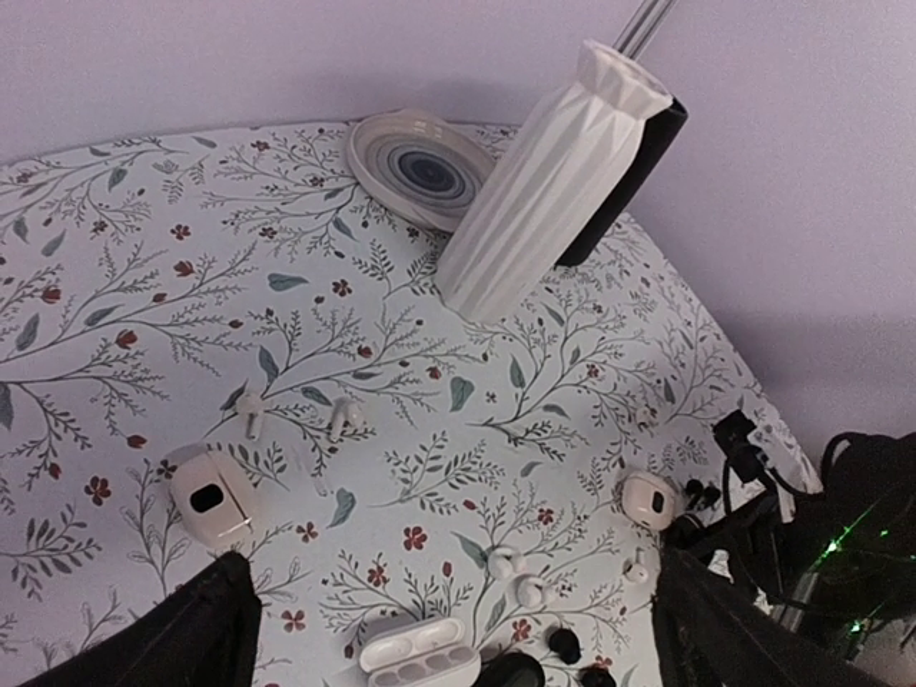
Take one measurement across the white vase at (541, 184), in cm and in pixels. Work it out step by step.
True size ≈ 7.4 cm
Edges: (502, 158), (589, 216)
Apparent size = √((589 - 502)² + (216 - 158)²) = 105 px
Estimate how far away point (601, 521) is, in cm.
35.6
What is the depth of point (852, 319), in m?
0.51
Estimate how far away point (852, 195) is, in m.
0.47
